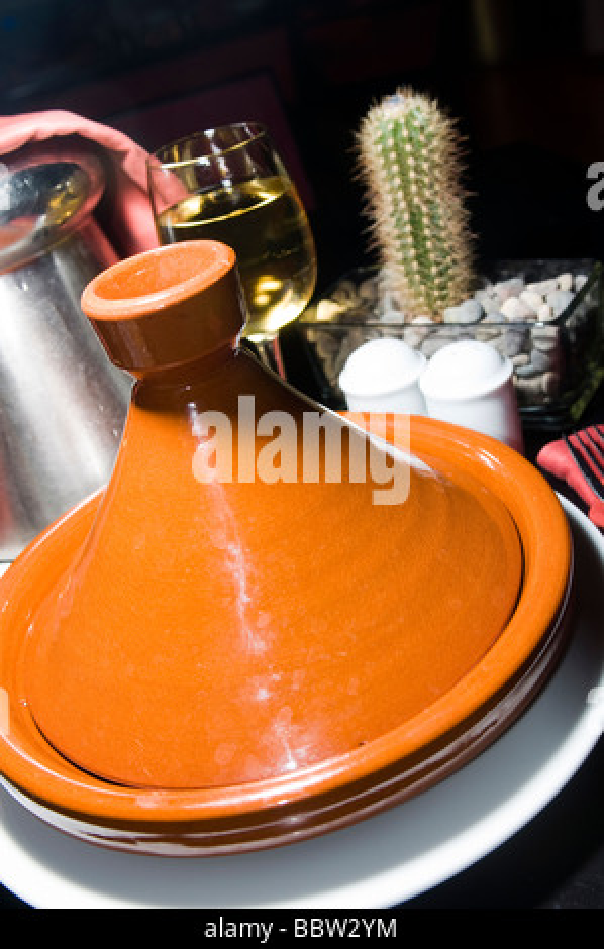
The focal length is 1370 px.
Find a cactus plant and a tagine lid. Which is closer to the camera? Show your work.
Cactus plant: at (417, 202), depth ~ 82.8 cm
Tagine lid: at (249, 566), depth ~ 44.9 cm
Compare the depths: 44.9 < 82.8
Answer: tagine lid
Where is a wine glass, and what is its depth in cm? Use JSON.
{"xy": [241, 219], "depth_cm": 72.5}
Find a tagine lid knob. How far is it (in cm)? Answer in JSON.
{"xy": [168, 305], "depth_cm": 42.7}
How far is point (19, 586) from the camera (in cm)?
52.8
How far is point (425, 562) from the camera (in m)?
0.461
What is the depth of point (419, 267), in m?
0.810
